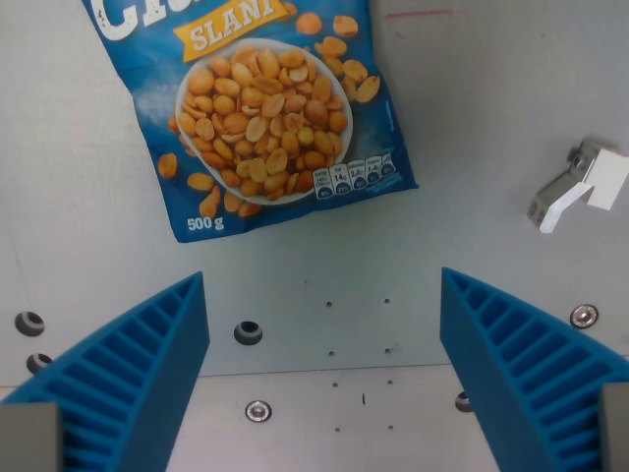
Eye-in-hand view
(1) Can you tell how far the grey metal table at (472, 157) is from the camera (cm)? Leave out the unit.
Solution: 39.2
(2) Between the grey metal table at (472, 157) and point (458, 402), what's the distance (cm)? Leave out the unit.
Solution: 20.9
(3) Please report the distance between the lens and point (575, 316). Report lengths in cm. Leave out the unit.
Solution: 45.1
(4) Quick one: depth of point (97, 277) (cm)? Leave out the unit.
Solution: 43.1
(5) Can you measure point (97, 277) to point (53, 286) (cm)? Leave out the unit.
Solution: 3.3
(6) Please tell me the depth of point (61, 209) as seen from the camera. Report lengths in cm. Leave out the unit.
Solution: 40.8
